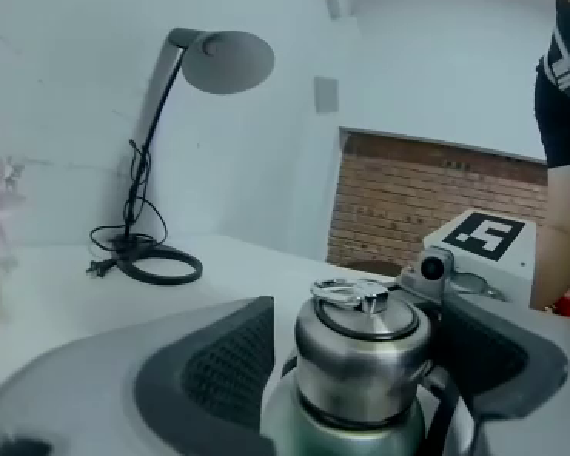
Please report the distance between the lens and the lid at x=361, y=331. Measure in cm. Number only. 7.0
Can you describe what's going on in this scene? A gripper with dark textured pads is positioned around a metal-topped green bottle. Behind it, a desk lamp with a tangled cord stands on a white surface, and a white object with a black-and-white square marker sits to the right. The background has pale walls and a section of brick, with part of a person at the right edge.
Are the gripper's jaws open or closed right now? Partly open, around an object
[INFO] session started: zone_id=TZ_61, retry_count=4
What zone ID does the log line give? TZ_61
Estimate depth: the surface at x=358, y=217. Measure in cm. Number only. 151.5
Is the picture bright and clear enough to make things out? Yes, it's brightly lit and fairly clear, though a little soft with a cool tint.
